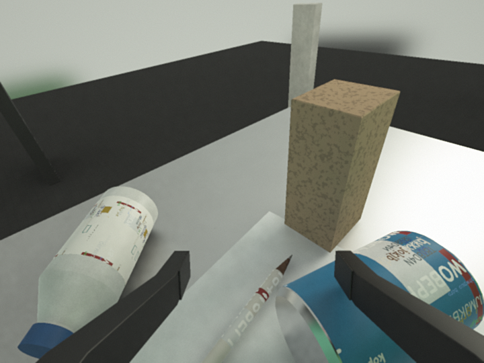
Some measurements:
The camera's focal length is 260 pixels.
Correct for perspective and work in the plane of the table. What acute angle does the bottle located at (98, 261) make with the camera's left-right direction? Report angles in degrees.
86°

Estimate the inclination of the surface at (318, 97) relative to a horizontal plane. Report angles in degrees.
0°

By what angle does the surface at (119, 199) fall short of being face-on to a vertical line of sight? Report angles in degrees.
14°

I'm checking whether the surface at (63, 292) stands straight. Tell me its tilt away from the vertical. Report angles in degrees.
54°

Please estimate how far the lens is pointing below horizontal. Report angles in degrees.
37°

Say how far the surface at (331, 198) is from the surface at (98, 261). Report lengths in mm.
196 mm

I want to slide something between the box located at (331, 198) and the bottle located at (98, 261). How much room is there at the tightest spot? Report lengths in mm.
140 mm

